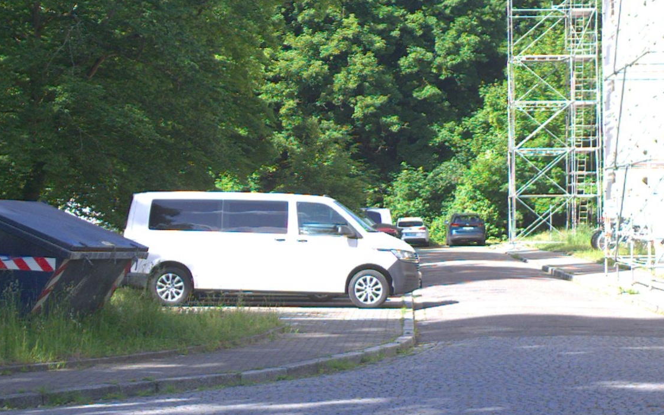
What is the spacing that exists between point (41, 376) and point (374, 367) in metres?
3.76

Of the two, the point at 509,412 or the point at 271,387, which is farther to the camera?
the point at 271,387

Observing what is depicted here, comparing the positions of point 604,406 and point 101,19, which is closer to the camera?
point 604,406

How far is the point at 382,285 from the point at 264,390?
1633cm

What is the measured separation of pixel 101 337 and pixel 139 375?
1.59 metres

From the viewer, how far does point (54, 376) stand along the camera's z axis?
770 inches

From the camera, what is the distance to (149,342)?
71.7ft

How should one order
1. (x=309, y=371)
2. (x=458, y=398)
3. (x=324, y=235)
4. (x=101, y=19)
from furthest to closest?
(x=101, y=19), (x=324, y=235), (x=309, y=371), (x=458, y=398)

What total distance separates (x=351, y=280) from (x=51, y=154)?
18.2 m

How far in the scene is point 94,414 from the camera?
15756mm

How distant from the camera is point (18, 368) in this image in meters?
19.6

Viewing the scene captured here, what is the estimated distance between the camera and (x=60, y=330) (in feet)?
68.9

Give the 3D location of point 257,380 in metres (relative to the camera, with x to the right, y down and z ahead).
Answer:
(-0.72, 1.67, 19.82)

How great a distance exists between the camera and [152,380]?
18971 millimetres

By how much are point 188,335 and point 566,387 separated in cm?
606

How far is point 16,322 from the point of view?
2095 cm

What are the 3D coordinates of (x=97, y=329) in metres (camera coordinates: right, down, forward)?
(-2.47, 1.28, 21.44)

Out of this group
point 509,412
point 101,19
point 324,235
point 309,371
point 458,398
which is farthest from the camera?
point 101,19

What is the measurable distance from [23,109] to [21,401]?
1548 inches

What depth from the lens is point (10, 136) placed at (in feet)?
175

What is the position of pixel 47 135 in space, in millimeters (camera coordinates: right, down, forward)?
(-6942, -1728, 49566)

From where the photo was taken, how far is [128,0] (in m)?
55.5

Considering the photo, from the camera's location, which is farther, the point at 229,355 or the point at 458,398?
the point at 229,355
